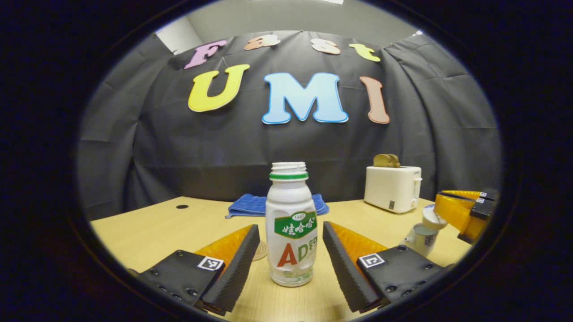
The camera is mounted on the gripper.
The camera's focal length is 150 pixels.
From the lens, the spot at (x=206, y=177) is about 23 inches away.
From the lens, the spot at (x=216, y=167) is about 23 inches away.
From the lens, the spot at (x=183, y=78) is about 22 inches away.
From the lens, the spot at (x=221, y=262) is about 3 inches away.
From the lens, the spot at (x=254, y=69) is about 23 inches away.
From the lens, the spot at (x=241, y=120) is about 23 inches away.
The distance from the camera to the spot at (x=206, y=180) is 23 inches.
